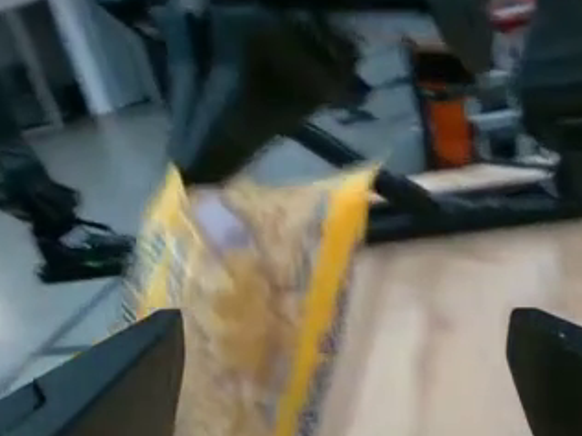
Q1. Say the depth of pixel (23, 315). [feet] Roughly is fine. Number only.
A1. 10

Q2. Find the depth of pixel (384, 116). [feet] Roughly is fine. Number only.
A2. 9

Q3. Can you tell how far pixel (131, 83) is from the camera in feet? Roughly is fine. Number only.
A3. 18

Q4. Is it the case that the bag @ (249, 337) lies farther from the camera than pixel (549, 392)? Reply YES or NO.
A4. YES

